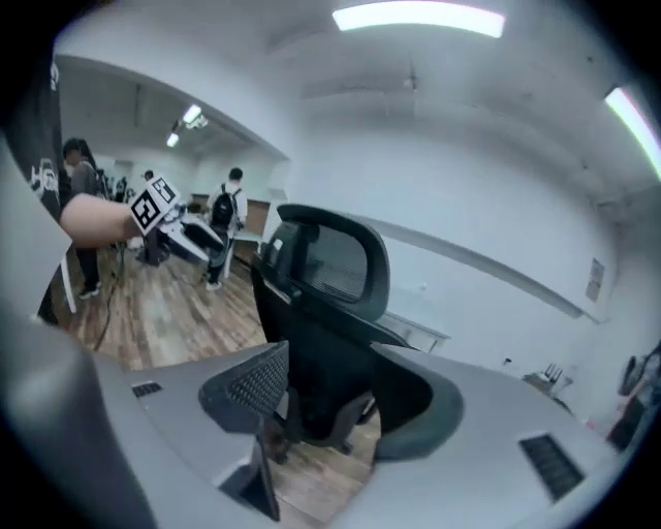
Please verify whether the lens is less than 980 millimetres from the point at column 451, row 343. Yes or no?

No.

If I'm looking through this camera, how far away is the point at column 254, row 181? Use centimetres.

I'd say 281.3 centimetres.

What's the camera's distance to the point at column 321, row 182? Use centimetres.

Close to 211.2 centimetres.

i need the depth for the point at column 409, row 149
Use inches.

Roughly 61.5 inches.

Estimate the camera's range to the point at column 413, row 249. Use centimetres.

173.3 centimetres or so.

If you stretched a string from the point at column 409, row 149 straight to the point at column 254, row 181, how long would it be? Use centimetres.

It's about 285.6 centimetres.

